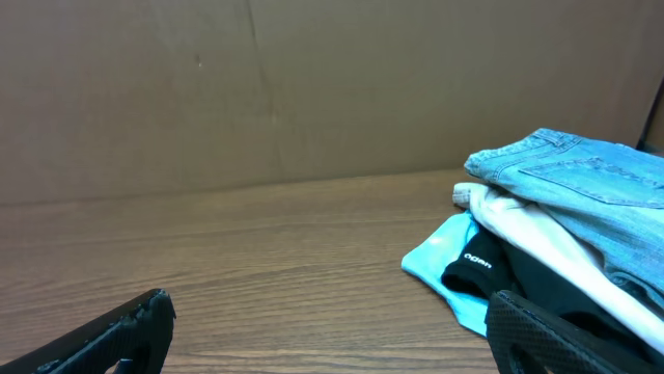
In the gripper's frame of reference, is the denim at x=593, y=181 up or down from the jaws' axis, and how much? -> 0.083m down.
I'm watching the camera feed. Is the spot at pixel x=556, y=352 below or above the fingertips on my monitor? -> Below.
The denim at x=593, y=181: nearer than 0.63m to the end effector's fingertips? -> Yep.
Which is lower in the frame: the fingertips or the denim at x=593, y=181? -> The fingertips.
